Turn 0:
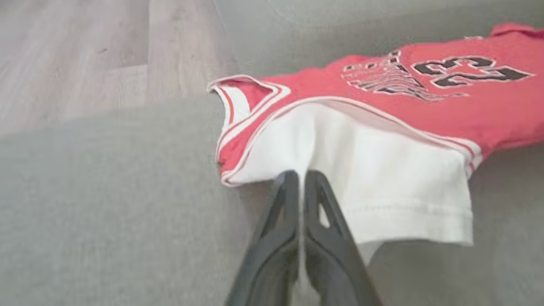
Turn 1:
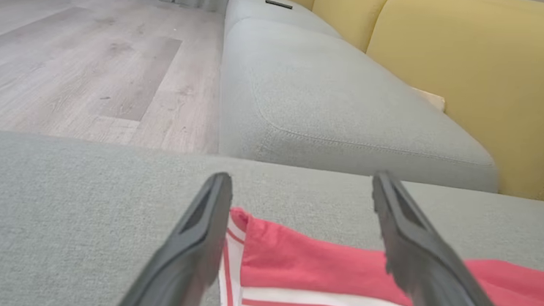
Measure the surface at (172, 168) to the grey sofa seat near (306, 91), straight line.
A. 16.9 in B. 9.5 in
A.

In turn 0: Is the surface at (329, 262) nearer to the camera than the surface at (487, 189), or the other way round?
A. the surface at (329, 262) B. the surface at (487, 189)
A.

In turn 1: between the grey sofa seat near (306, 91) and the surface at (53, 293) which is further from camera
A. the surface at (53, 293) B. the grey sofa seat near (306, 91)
B.

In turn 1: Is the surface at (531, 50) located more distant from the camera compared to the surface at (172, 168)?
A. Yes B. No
A.

